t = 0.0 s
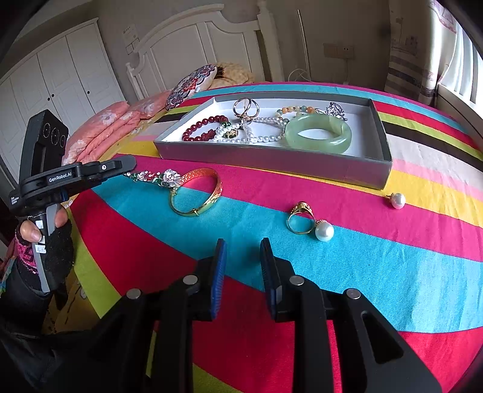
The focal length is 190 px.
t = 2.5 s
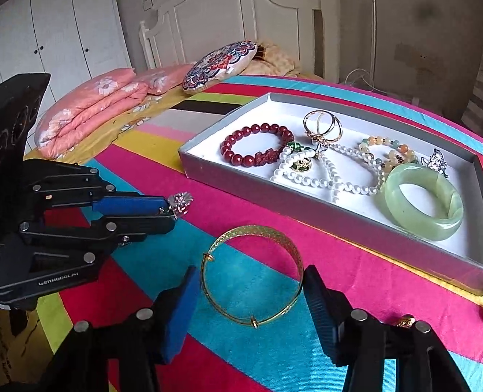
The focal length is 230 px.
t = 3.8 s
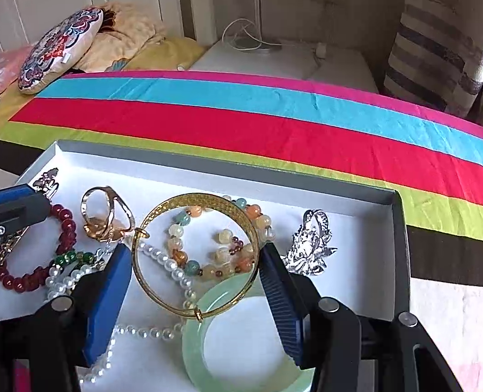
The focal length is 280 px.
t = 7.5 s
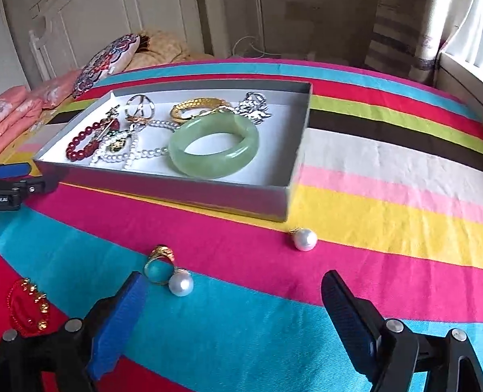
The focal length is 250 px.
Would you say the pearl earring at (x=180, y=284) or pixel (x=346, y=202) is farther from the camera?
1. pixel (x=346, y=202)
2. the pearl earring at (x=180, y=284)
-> 1
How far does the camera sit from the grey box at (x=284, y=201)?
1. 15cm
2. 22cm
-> 1
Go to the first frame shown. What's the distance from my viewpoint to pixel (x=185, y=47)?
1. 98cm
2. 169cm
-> 1
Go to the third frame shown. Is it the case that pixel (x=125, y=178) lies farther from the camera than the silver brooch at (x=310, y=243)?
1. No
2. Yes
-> 2
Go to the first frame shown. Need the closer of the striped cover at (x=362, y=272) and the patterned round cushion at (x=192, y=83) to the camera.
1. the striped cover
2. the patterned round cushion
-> 1
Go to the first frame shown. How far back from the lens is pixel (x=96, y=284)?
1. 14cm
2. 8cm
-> 1
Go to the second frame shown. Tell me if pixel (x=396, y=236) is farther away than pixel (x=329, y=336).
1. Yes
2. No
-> 1
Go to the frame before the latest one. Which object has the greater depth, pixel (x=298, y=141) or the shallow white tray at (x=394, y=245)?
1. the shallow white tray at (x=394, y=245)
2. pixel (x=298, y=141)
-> 2
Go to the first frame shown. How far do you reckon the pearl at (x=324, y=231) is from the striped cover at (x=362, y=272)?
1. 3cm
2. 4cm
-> 2
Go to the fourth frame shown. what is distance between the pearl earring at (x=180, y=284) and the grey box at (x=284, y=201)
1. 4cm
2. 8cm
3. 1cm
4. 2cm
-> 2
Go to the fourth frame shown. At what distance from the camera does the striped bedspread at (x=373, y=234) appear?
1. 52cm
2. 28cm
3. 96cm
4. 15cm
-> 4
